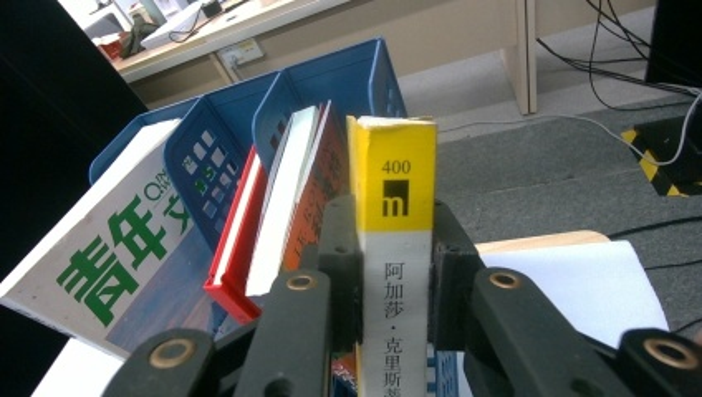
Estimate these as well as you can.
[request] Is the spot at 204,313 nearer to the camera than the spot at 216,27, or the other way round?
[reply] spot at 204,313
[request] Any idea how far the spot at 257,184 is from the spot at 552,98 (inches)? Just the number.
[reply] 67.3
[request] Using depth, how far is the spot at 204,313 from the spot at 674,171 (inches)? Just the number.
[reply] 55.9
[request] between the spot at 285,129 and the spot at 552,98 which is further from camera
[reply] spot at 552,98
[request] depth of the spot at 257,184
Use inches. Just the number.
[reply] 9.2
